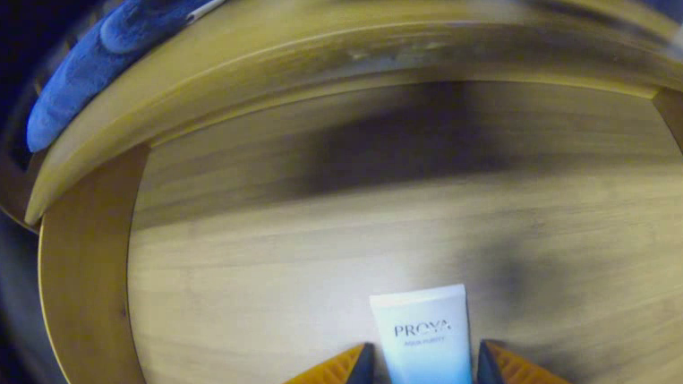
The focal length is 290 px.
Let me know the depth of point (595, 106). Answer: 16.0 cm
Camera distance of point (527, 139)? Answer: 16.2 cm
Could you estimate how far point (319, 256) is from the camera? Answer: 16.3 cm
checking depth order, point (560, 186) or point (581, 324) nearer the camera? Answer: point (581, 324)
From the camera, how far is point (525, 275)? Answer: 12.9 cm
Does the gap between the lens and point (485, 217) exceed 20 cm? Answer: no
What is the Euclidean distance between point (485, 217) and point (319, 256)? Answer: 9.8 cm
